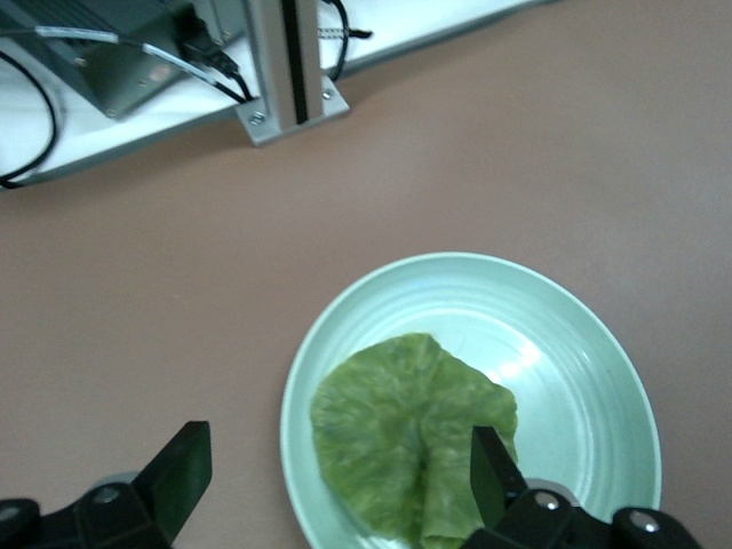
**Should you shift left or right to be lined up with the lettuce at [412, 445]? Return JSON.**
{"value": "right"}

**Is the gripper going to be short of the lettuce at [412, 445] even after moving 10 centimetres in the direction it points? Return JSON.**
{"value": false}

